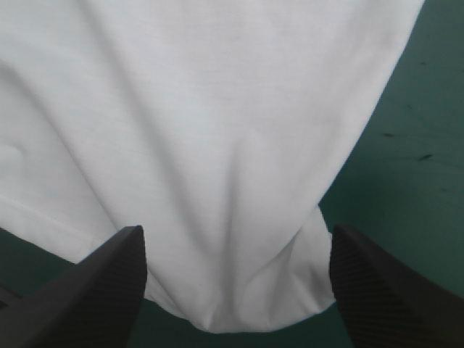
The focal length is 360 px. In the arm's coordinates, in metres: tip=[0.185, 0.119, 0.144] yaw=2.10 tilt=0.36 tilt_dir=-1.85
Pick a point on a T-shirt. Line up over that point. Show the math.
T-shirt: at (200, 122)
Spot straight below the gripper: (261, 211)
Gap right in the picture ≈ -0.034 m
Gap up in the picture ≈ 0.042 m
Picture right, in the arm's axes = (cos(yaw), sin(yaw)) = (cos(2.10), sin(2.10)) = (-0.505, 0.863)
Picture up, in the arm's axes = (-sin(yaw), cos(yaw)) = (-0.863, -0.505)
Move = gap right × picture right + gap up × picture up = -0.034 × (-0.505, 0.863) + 0.042 × (-0.863, -0.505) = (-0.019, -0.051) m
Target = tip + move = (0.185, 0.119) + (-0.019, -0.051) = (0.166, 0.068) m
Length of the move = √((-0.019)² + (-0.051)²) = 0.054 m
Already lined up (within 0.02 m)? 0.054 ≥ 0.02, so no
